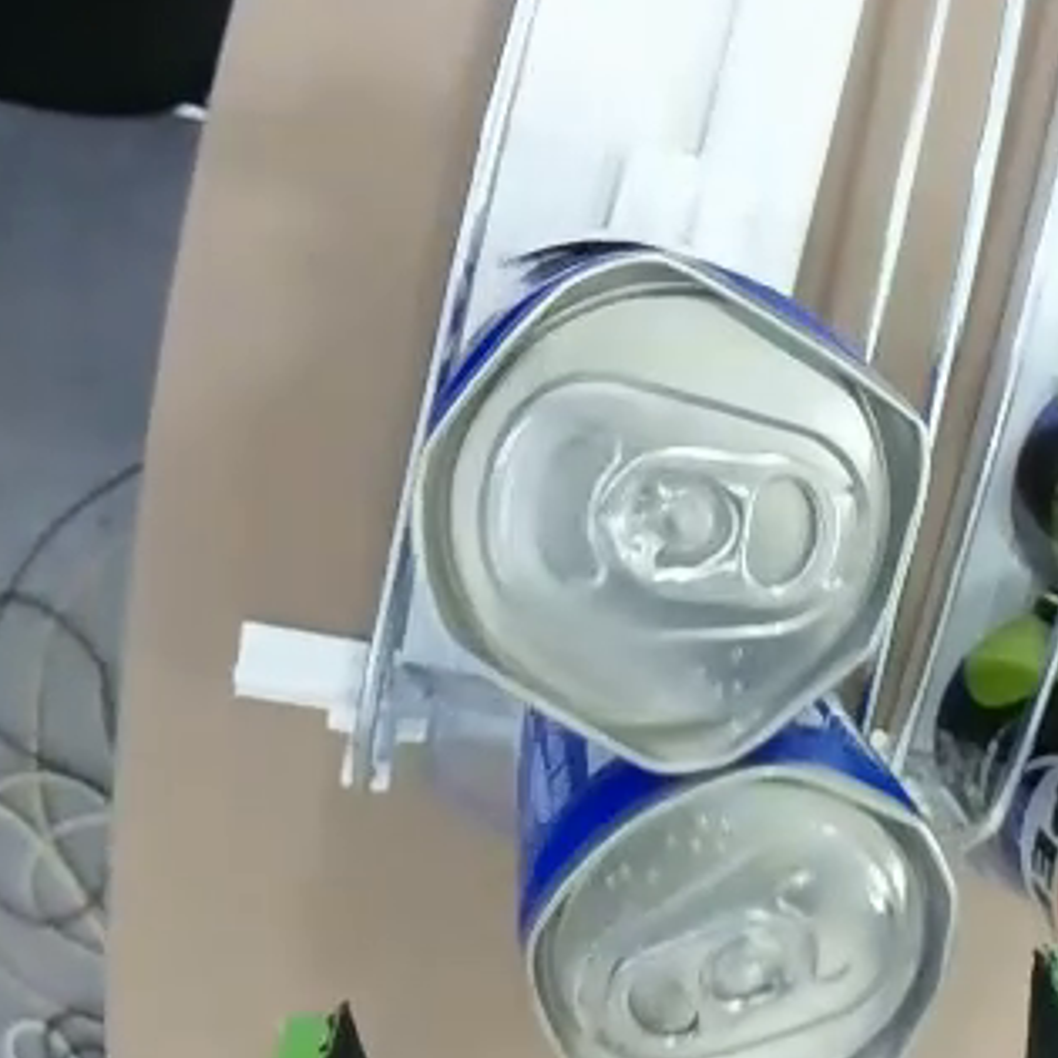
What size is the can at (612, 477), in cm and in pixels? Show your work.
Physical span ~ 5.1 cm
Endpoints: (444, 385), (880, 623)
Span in the image = sqrt((880 - 444)**2 + (623 - 385)**2) = 497 px
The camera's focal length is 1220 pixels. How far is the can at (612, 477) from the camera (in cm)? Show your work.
Depth = focal length * physical span / span in the image = 1220 * 5.1 / 497 = 12.5 cm
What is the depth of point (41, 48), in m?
0.65
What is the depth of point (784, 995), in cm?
13.9
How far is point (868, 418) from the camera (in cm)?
12.1
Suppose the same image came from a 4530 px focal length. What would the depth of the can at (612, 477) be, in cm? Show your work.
Depth = focal length * physical span / span in the image = 4530 * 5.1 / 497 = 46.5 cm
